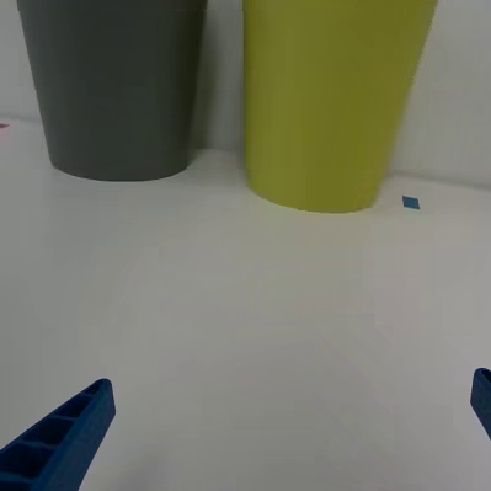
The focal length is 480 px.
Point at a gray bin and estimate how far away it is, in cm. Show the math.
Location: (113, 48)
Edges: (27, 46), (196, 68)
Size in pixels = sqrt((196 - 27)**2 + (68 - 46)**2) = 170 px
Real size ~ 16.5 cm
Depth = focal length * real size / size in pixels = 480 * 16.5 / 170 = 46.6 cm
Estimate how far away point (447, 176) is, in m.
0.666
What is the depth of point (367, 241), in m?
0.457
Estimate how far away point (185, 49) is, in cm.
49.1
